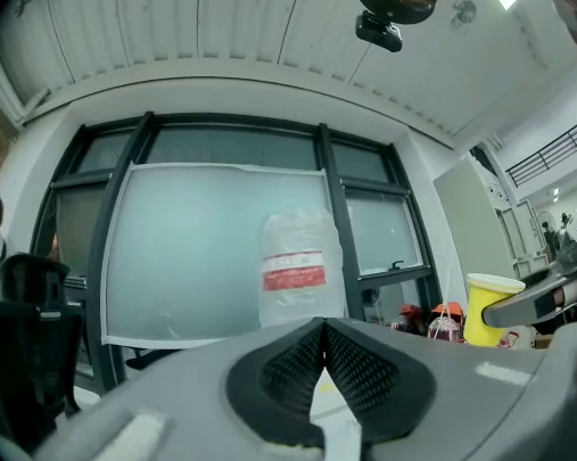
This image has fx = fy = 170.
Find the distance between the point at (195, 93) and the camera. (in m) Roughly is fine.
1.18
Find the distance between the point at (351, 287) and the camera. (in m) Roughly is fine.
1.03
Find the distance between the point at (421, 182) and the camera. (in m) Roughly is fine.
1.35
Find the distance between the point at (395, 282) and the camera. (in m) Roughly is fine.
1.13
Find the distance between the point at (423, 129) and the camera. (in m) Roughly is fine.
1.54
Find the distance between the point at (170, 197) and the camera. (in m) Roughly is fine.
1.10
